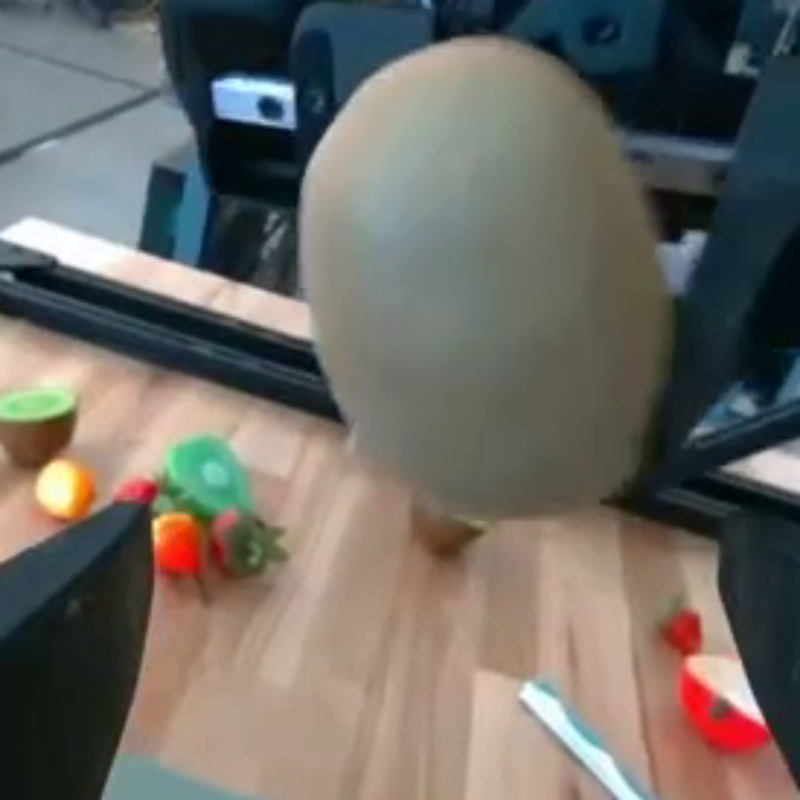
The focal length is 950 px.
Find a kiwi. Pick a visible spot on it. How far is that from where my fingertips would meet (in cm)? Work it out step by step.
Where the fingertips would meet: at (439, 564), depth: about 11.0 cm
Kiwi: at (33, 411), depth: about 53.0 cm
Ahead = object depth - fingertip depth = 53.0 - 11.0 = 42.0 cm
Right of the fingertips: about -18.9 cm
Down from the fingertips: about -1.2 cm
Straight-line distance = sqrt(ahead^2 + right^2 + down^2) = sqrt(42.0^2 + (-18.9)^2 + (-1.2)^2) = 46.1 cm
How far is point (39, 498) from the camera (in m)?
0.503
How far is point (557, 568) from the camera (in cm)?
58.5
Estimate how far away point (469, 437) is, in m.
0.122
